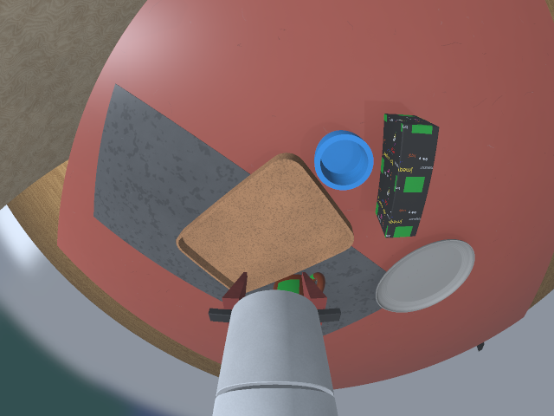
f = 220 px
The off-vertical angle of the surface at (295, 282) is 1°.
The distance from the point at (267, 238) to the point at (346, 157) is 131 millimetres.
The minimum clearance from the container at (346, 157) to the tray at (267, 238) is 7 millimetres.
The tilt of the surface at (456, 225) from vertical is 90°.
